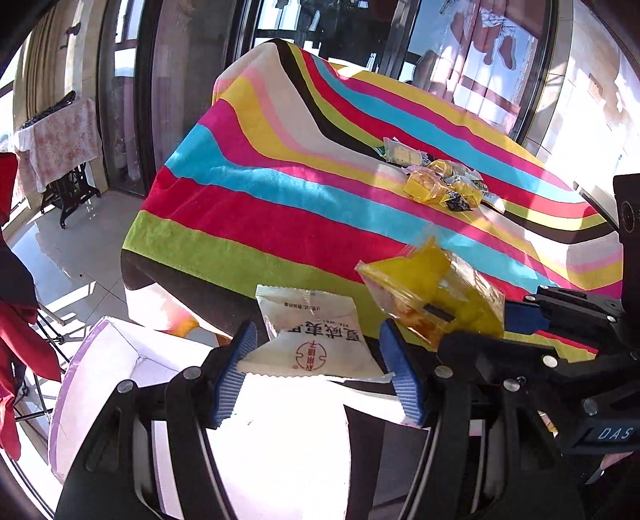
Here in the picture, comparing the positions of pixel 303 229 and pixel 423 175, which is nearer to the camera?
pixel 303 229

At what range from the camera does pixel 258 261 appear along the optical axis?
0.17m

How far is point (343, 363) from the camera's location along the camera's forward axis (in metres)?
0.10

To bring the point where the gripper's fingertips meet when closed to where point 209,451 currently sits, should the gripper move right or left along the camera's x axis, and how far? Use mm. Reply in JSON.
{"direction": "left", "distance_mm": 30}

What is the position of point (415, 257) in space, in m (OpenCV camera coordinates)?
(0.040, -0.003, 0.097)

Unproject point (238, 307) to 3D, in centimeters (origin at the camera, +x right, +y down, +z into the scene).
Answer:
(-5.2, 2.8, 15.0)

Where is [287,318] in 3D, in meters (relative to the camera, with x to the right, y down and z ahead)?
(-0.014, 0.025, 0.108)

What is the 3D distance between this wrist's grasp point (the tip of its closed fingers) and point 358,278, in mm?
64

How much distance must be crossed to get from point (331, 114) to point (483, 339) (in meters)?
0.45

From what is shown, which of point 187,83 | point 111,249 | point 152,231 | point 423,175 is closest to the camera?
point 152,231

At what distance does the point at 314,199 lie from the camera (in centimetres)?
24.8

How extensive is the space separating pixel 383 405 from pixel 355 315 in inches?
3.76

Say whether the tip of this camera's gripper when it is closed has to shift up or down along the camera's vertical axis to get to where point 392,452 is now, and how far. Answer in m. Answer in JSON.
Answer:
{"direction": "down", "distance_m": 0.172}

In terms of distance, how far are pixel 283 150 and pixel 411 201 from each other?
0.19m

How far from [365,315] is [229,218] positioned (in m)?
0.14

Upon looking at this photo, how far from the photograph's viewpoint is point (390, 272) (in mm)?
96

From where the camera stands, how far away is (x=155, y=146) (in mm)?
1115

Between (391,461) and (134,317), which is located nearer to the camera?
(391,461)

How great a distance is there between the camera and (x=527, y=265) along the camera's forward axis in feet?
0.90

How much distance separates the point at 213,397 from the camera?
0.222 ft

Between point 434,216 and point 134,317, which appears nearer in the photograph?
point 134,317

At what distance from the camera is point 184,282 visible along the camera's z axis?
0.15 m

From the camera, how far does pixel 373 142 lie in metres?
0.44

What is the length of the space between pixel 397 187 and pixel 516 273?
20.7 centimetres

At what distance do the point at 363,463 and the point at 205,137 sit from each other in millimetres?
406

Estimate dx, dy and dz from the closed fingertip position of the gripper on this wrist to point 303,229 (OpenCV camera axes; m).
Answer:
(-0.013, -0.063, 0.078)

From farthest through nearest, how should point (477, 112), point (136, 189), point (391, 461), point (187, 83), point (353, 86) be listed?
point (136, 189) > point (187, 83) > point (477, 112) > point (353, 86) > point (391, 461)
